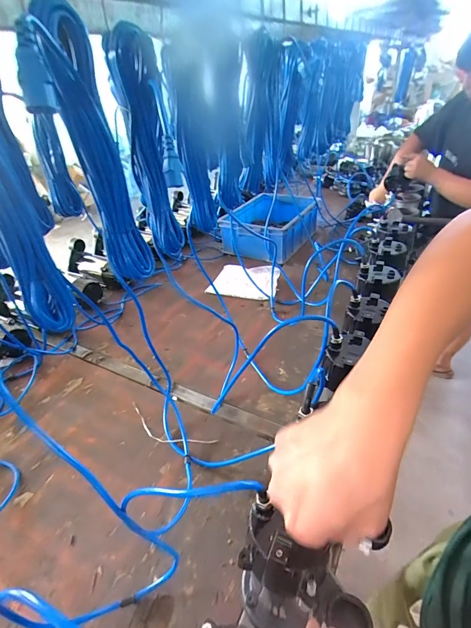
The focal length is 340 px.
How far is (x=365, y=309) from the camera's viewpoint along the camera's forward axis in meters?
0.633

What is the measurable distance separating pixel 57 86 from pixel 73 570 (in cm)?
68.6

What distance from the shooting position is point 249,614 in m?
0.453

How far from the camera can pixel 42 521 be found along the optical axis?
602 mm

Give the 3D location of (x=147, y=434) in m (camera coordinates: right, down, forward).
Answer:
(-0.193, 0.262, 0.733)

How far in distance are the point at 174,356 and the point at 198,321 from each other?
0.569ft

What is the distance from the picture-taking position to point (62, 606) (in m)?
0.487

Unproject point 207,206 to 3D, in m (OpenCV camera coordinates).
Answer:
(-0.061, -0.238, 0.747)

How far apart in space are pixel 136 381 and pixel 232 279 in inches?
20.06

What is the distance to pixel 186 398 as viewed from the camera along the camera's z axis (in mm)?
803

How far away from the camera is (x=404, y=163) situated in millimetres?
1347

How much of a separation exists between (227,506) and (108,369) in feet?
1.624

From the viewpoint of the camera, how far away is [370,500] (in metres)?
0.224

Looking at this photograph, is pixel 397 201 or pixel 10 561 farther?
pixel 397 201

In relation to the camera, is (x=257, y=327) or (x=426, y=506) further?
(x=426, y=506)

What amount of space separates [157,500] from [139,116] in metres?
0.652

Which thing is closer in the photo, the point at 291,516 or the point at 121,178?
the point at 291,516

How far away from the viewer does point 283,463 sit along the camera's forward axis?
0.254 metres

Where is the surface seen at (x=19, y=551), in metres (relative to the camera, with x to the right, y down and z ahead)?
(-0.360, 0.396, 0.559)

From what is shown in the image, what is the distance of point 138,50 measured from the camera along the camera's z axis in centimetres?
47.0

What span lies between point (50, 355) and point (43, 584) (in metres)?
0.543

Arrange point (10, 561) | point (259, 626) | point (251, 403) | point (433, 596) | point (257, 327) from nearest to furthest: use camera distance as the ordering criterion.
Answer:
point (433, 596) → point (259, 626) → point (10, 561) → point (251, 403) → point (257, 327)

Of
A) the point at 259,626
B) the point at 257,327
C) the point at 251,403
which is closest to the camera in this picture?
the point at 259,626
